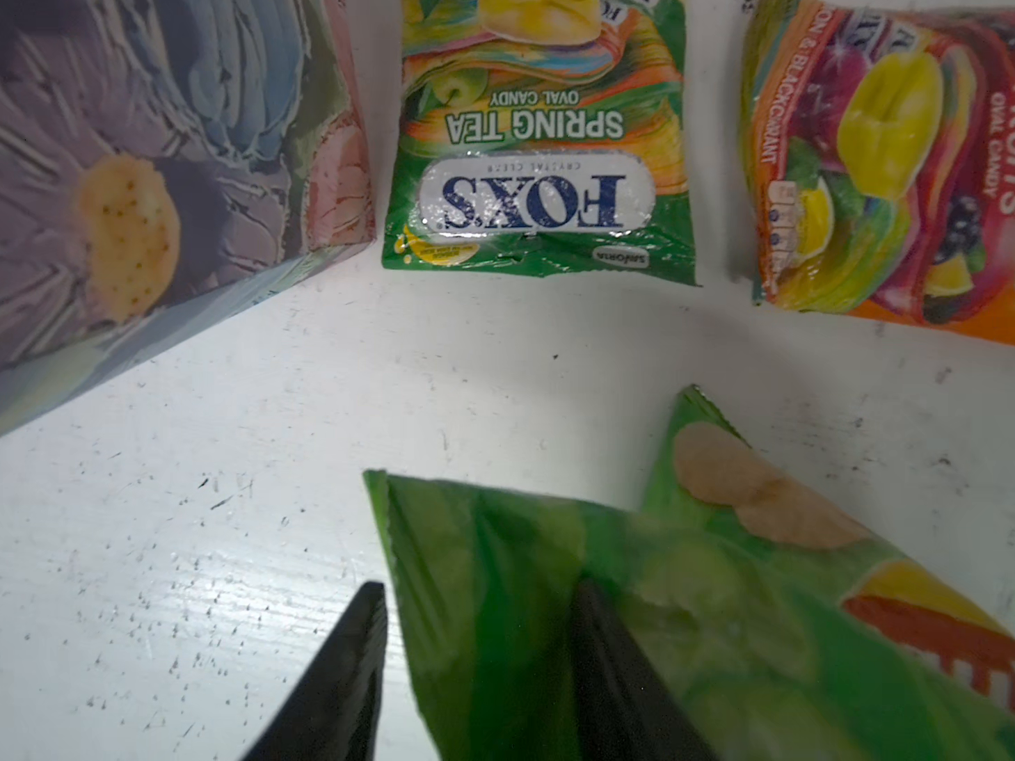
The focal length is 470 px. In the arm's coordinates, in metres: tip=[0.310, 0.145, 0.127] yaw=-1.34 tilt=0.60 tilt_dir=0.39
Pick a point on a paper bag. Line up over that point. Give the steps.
Paper bag: pixel (29, 216)
Going straight down, the gripper lands at: (480, 605)
Offset right in the picture ≈ -0.056 m
Offset up in the picture ≈ 0.062 m
Picture right, in the arm's axes = (cos(yaw), sin(yaw)) = (cos(-1.34), sin(-1.34)) = (0.229, -0.973)
Picture up, in the arm's axes = (-sin(yaw), cos(yaw)) = (0.973, 0.229)
Move = offset right × picture right + offset up × picture up = -0.056 × (0.229, -0.973) + 0.062 × (0.973, 0.229) = (0.048, 0.069) m
Target = tip + move = (0.310, 0.145) + (0.048, 0.069) = (0.358, 0.214) m
Distance to move = √(0.048² + 0.069²) = 0.084 m
Lined up before the move (within 0.02 m)? 0.084 ≥ 0.02, so no
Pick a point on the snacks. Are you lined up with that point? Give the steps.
Snacks: pixel (536, 142)
Going straight down, the gripper lands at: (480, 605)
Offset right in the picture ≈ 0.015 m
Offset up in the picture ≈ 0.136 m
Picture right, in the arm's axes = (cos(yaw), sin(yaw)) = (cos(-1.34), sin(-1.34)) = (0.229, -0.973)
Picture up, in the arm's axes = (-sin(yaw), cos(yaw)) = (0.973, 0.229)
Move = offset right × picture right + offset up × picture up = 0.015 × (0.229, -0.973) + 0.136 × (0.973, 0.229) = (0.136, 0.017) m
Target = tip + move = (0.310, 0.145) + (0.136, 0.017) = (0.446, 0.162) m
Distance to move = √(0.136² + 0.017²) = 0.137 m
Lined up (within 0.02 m)? 0.137 ≥ 0.02, so no
